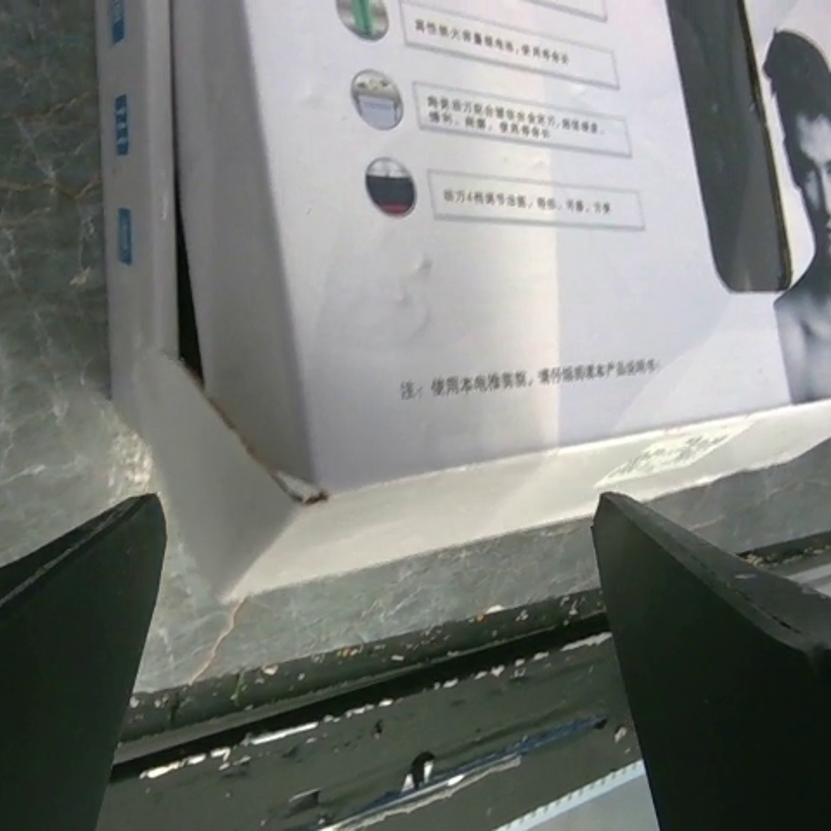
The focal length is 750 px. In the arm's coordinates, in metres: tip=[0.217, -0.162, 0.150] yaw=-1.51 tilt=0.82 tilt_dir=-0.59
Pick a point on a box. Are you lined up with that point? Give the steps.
Box: at (485, 354)
Where the gripper would land if lowered vertically: (360, 500)
Error right in the image ≈ 0.040 m
Error up in the image ≈ 0.026 m
Image right, in the arm's axes = (cos(yaw), sin(yaw)) = (cos(-1.51), sin(-1.51)) = (0.061, -0.998)
Image up, in the arm's axes = (-sin(yaw), cos(yaw)) = (0.998, 0.061)
Move = error right × image right + error up × image up = 0.040 × (0.061, -0.998) + 0.026 × (0.998, 0.061) = (0.028, -0.038) m
Goal = tip + move = (0.217, -0.162) + (0.028, -0.038) = (0.245, -0.200) m
Length of the move = √(0.028² + (-0.038)²) = 0.047 m
Lined up (within 0.02 m)? 0.047 ≥ 0.02, so no
